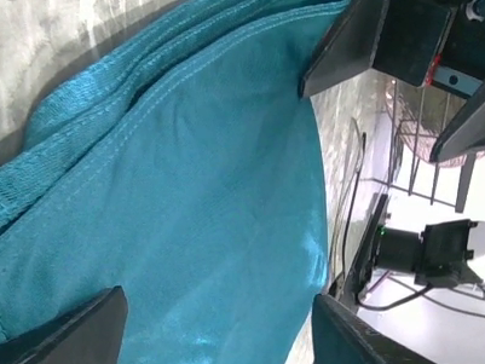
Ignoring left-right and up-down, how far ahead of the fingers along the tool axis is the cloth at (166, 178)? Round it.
4 cm
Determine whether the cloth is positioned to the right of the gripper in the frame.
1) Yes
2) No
2
